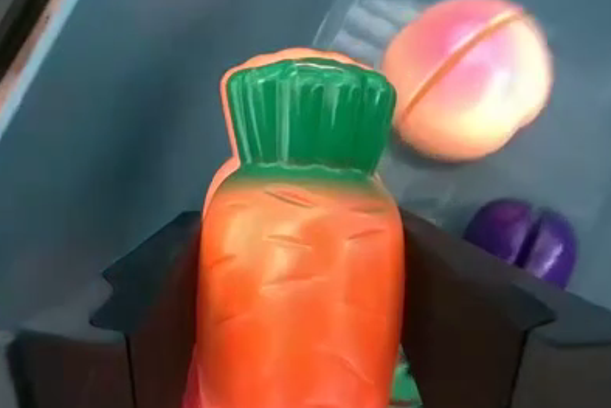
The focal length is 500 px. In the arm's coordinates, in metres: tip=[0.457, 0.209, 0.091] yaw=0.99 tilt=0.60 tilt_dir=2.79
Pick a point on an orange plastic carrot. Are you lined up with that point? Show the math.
Orange plastic carrot: pixel (295, 270)
Spot straight below the gripper: (288, 230)
Gap right in the image: about 0.003 m
Gap up in the image: about -0.008 m
Image right, in the arm's axes = (cos(yaw), sin(yaw)) = (cos(0.99), sin(0.99)) = (0.549, 0.836)
Image up, in the arm's axes = (-sin(yaw), cos(yaw)) = (-0.836, 0.549)
Move = gap right * image right + gap up * image up = 0.003 * (0.549, 0.836) + (-0.008) * (-0.836, 0.549) = (0.008, -0.002) m
Goal = tip + move = (0.457, 0.209) + (0.008, -0.002) = (0.465, 0.207) m
Length of the move = sqrt(0.008^2 + (-0.002)^2) = 0.008 m
Lined up (within 0.02 m)? 0.008 < 0.02, so yes
